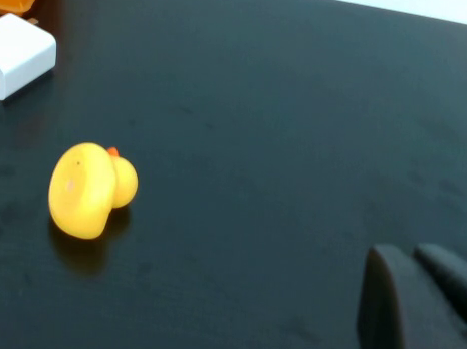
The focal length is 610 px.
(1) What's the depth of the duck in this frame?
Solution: That's 0.327 m.
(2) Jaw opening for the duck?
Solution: Somewhere near 0.054 m.
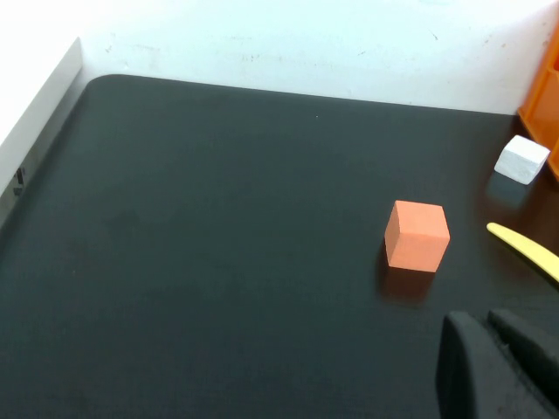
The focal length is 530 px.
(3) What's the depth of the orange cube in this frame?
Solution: That's 0.381 m.
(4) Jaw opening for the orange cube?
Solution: Somewhere near 0.052 m.
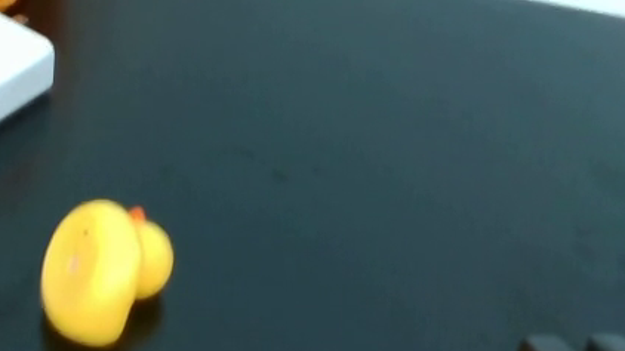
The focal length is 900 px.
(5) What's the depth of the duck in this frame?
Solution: That's 0.328 m.
